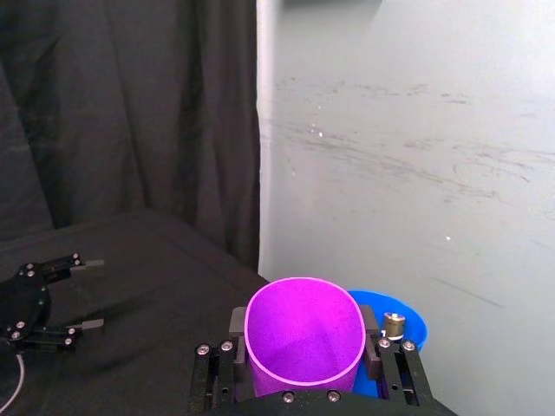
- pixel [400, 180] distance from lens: 0.66 m
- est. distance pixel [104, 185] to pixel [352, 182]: 0.56 m
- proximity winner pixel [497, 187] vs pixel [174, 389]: pixel [174, 389]
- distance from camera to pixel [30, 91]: 0.63 m
